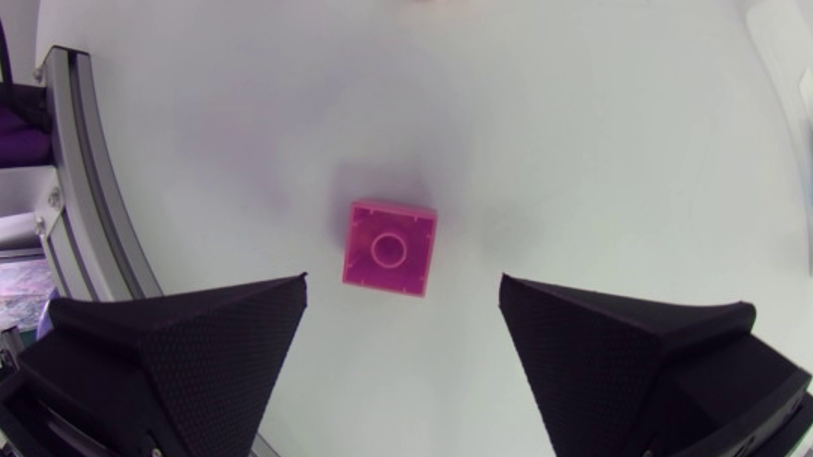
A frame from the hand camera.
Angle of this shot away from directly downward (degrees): 12
